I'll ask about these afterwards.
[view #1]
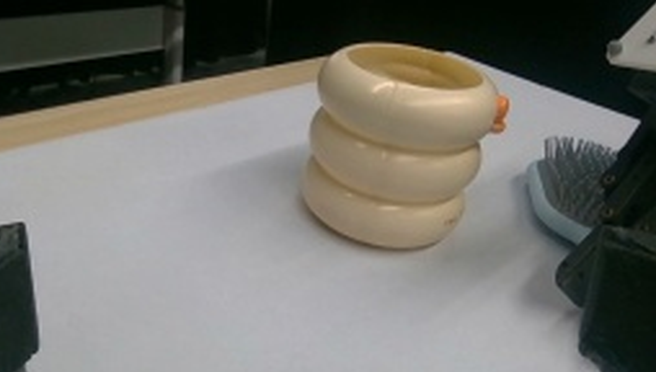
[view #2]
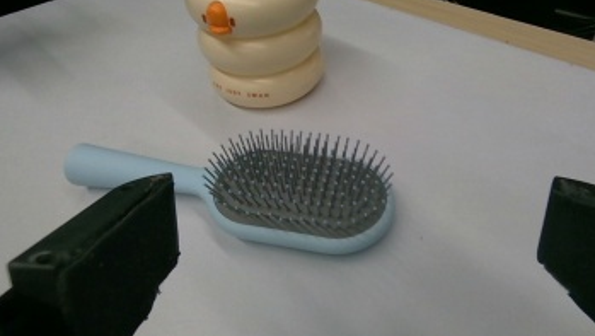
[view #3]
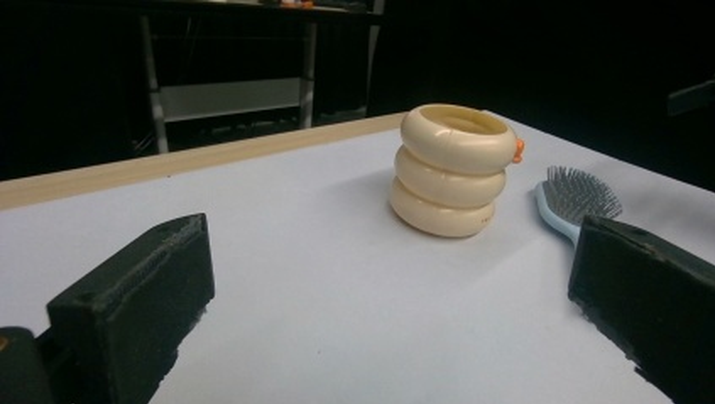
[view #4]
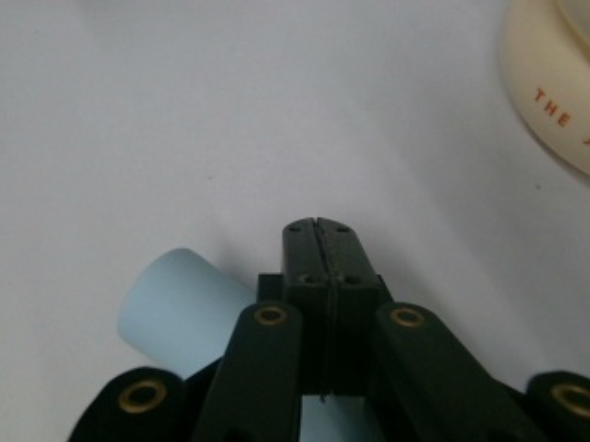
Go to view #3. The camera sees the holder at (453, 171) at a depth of 12 inches.
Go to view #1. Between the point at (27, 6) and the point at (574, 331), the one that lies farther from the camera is the point at (27, 6).
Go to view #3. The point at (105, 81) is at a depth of 46 inches.
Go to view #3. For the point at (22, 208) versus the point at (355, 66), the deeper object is the point at (355, 66).
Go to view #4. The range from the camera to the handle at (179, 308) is 4 inches.
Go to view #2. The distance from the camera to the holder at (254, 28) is 10 inches.
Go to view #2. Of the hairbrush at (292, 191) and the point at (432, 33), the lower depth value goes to the hairbrush at (292, 191).
